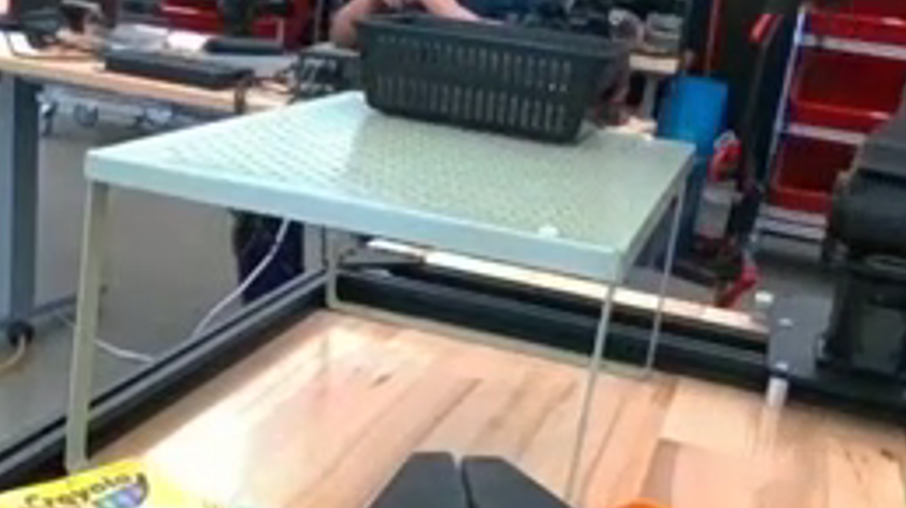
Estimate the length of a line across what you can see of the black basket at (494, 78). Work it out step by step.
Physical size ≈ 14.1 cm
Edges: (360, 57), (602, 94)
Apparent size = √((602 - 360)² + (94 - 57)²) = 245 px
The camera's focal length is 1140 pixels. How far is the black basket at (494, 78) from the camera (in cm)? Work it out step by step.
Distance = focal length × physical size / apparent size = 1140 × 14.1 / 245 = 65.6 cm
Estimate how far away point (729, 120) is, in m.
3.890
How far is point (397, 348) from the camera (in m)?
0.743
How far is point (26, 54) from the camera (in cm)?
237.3
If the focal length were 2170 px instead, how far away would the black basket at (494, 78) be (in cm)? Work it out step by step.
Distance = focal length × physical size / apparent size = 2170 × 14.1 / 245 = 124.9 cm
